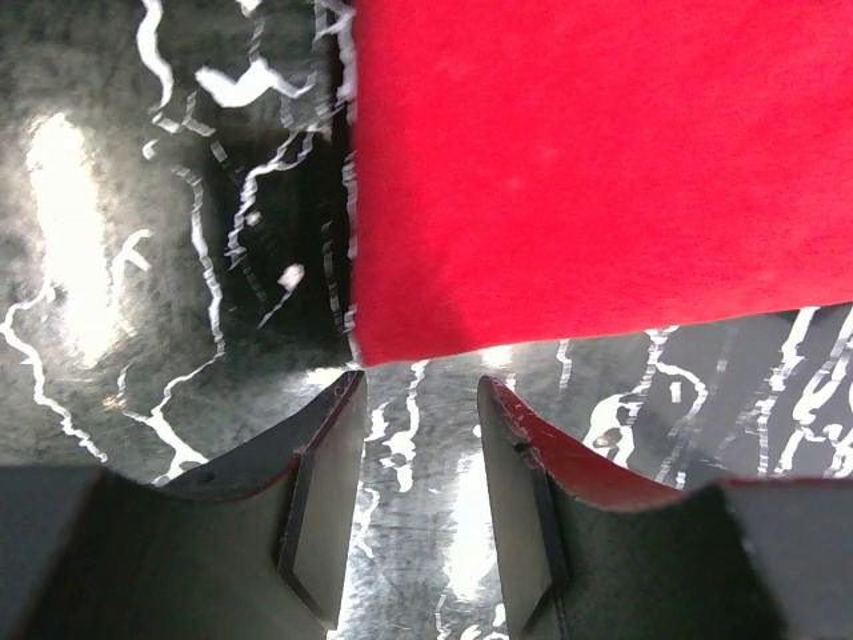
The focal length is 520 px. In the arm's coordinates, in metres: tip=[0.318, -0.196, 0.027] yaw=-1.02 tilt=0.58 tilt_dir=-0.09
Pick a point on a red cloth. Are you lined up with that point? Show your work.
Red cloth: at (581, 167)
Going straight down, the gripper lands at: (400, 363)
Gap right in the image ~ 0.044 m
Gap up in the image ~ 0.061 m
Image right, in the arm's axes = (cos(yaw), sin(yaw)) = (cos(-1.02), sin(-1.02)) = (0.523, -0.852)
Image up, in the arm's axes = (-sin(yaw), cos(yaw)) = (0.852, 0.523)
Move = gap right * image right + gap up * image up = 0.044 * (0.523, -0.852) + 0.061 * (0.852, 0.523) = (0.075, -0.006) m
Goal = tip + move = (0.318, -0.196) + (0.075, -0.006) = (0.393, -0.202) m
Distance to move = sqrt(0.075**2 + (-0.006)**2) = 0.075 m
Lined up (within 0.02 m)? 0.075 >= 0.02, so no
